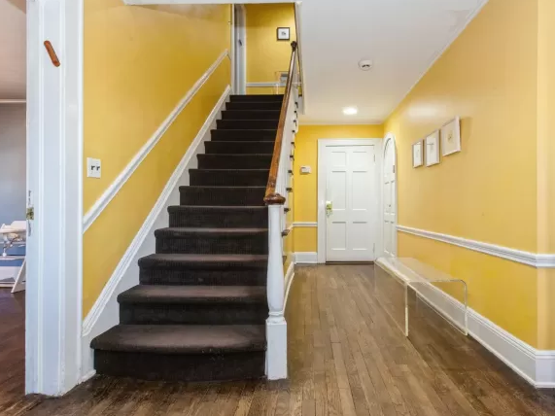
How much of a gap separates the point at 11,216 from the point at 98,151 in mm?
3630

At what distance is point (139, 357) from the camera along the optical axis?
1990 mm

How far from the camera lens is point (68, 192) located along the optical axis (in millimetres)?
1897

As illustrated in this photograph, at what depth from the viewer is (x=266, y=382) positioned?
1.89 meters

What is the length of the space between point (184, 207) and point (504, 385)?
8.58 ft

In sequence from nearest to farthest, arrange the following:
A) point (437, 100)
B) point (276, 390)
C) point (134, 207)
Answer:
1. point (276, 390)
2. point (134, 207)
3. point (437, 100)

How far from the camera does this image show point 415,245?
3751 mm

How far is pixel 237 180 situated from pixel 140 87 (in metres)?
1.19

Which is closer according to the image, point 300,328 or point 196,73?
point 300,328

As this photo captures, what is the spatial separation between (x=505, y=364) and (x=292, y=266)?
8.84 ft

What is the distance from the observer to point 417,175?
12.2ft

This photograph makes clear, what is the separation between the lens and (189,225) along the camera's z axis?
3.05 m

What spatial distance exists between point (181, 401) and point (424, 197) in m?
2.89

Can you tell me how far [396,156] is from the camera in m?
4.61

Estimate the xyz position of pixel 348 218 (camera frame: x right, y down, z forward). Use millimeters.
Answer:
(1196, 171, 5579)

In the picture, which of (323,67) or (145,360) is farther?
(323,67)

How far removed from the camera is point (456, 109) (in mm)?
2652

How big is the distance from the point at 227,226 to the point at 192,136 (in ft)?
4.06

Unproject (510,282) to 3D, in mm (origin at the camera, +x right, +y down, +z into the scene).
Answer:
(1445, 461, 1973)

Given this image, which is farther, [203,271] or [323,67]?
[323,67]

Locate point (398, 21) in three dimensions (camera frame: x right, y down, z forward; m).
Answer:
(0.91, -1.39, 2.46)

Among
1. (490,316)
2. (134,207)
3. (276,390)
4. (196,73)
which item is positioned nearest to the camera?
(276,390)

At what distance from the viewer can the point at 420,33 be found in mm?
2614
